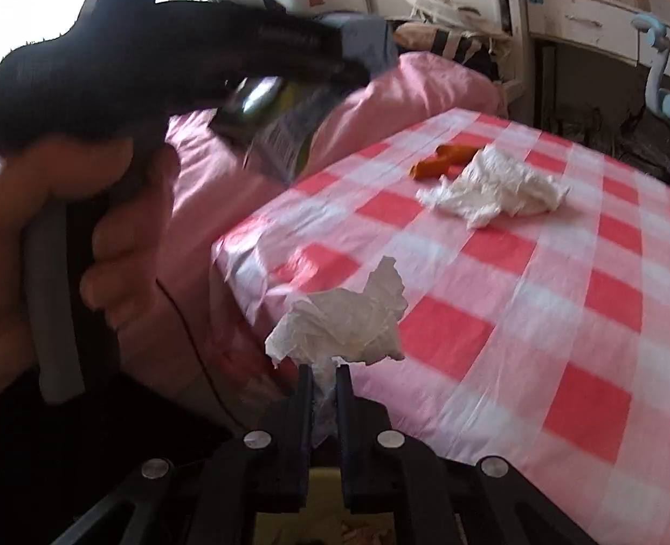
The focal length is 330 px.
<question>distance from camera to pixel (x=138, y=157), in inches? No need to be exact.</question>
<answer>Approx. 4 inches.</answer>
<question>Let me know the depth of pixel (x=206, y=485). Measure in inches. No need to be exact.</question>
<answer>Approx. 2 inches.</answer>
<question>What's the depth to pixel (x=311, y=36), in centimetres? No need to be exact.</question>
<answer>Approx. 9 centimetres.</answer>
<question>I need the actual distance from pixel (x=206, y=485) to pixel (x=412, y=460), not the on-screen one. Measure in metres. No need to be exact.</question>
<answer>Approx. 0.05 metres.</answer>
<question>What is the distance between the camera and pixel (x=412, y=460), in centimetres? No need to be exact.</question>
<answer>Approx. 7 centimetres.</answer>
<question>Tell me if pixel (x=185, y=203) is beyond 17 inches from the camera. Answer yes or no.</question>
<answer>No.</answer>
